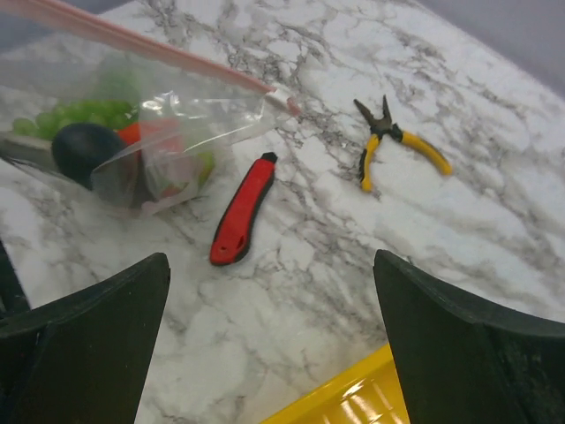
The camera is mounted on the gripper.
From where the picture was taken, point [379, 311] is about 353 millimeters away.
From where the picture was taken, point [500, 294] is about 360 millimeters away.
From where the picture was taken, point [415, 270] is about 114 millimeters away.
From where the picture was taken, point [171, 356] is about 333 millimeters away.
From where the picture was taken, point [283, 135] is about 457 millimeters away.
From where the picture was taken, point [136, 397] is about 113 millimeters away.
